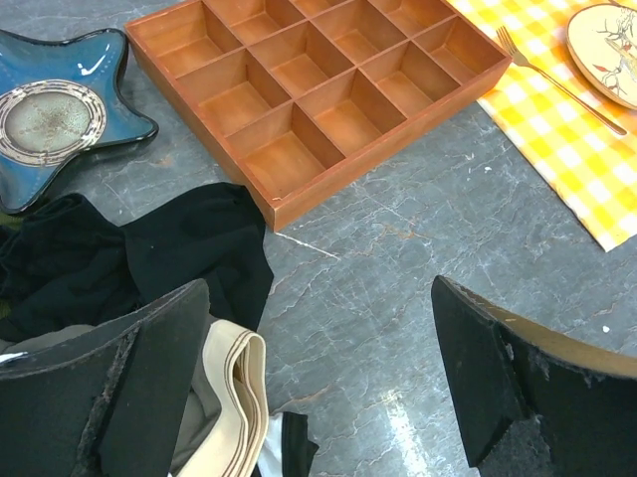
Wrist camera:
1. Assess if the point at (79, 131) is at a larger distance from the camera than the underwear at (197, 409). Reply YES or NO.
YES
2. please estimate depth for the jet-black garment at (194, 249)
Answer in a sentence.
That's 324mm.
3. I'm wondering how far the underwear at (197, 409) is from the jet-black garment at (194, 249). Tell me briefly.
Just about 124mm.
